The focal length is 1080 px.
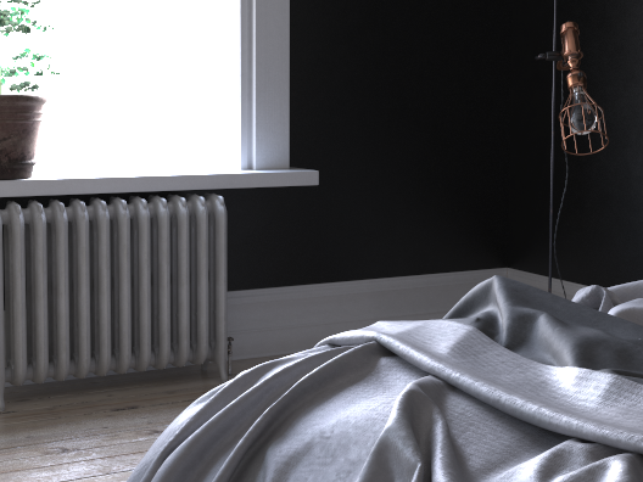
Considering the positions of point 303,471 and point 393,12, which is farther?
point 393,12

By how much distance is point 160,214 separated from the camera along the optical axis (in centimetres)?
456

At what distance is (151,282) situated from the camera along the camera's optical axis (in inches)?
187

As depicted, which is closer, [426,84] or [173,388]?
[173,388]

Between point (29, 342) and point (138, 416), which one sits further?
point (29, 342)

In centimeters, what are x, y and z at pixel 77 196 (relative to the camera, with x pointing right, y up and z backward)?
(-108, 20, -475)

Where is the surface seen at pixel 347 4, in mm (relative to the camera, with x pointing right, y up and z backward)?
(129, 1167, -5266)

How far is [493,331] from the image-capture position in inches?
97.1

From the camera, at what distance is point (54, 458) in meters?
3.77

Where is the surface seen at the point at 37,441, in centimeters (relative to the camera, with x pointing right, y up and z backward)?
(-103, -72, -396)

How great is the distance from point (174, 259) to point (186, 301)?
0.20 metres

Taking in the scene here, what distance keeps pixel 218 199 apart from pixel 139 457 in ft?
4.30

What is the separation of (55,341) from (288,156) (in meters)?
1.37

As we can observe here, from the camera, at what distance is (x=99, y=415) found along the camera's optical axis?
169 inches

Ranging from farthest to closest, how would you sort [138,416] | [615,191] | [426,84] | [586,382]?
[426,84] > [615,191] > [138,416] > [586,382]

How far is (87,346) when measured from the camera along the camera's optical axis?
4.45 metres

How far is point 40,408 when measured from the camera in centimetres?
437

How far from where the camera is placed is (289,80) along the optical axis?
5012 millimetres

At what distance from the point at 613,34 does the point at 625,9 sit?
137mm

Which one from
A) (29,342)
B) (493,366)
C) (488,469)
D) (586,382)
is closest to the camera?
(488,469)

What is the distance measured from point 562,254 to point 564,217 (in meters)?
0.19

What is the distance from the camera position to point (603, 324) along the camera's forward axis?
2.39 metres

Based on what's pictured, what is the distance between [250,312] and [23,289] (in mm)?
1233
